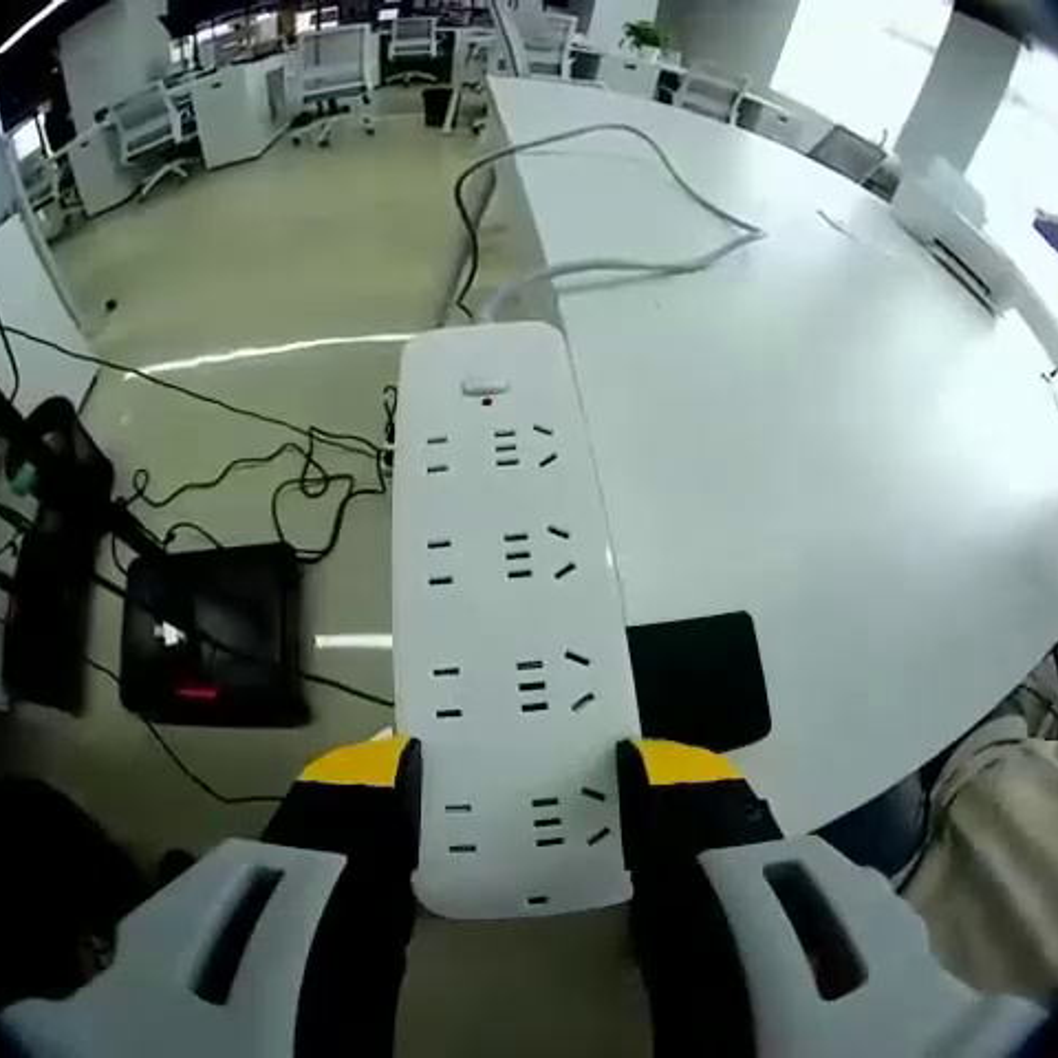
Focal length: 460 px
For a 100 mm opening, is the white power strip narrow enough?
yes
In this image, which is closer: the white table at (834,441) or the black box?
the white table
